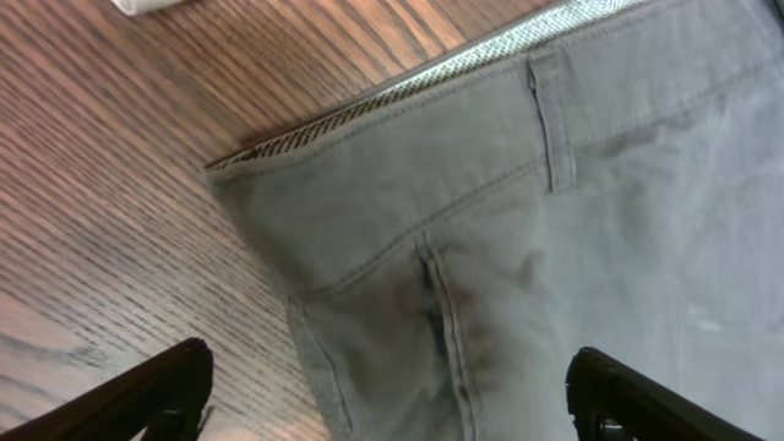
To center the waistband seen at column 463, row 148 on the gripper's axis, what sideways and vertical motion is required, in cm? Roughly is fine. 3 cm right, 3 cm up.
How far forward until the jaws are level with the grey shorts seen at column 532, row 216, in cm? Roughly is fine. 7 cm.
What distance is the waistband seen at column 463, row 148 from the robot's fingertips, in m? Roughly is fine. 0.08 m.
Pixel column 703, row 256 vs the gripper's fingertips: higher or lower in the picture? Higher.
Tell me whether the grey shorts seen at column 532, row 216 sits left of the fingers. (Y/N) N.
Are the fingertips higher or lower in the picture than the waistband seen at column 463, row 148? Lower.
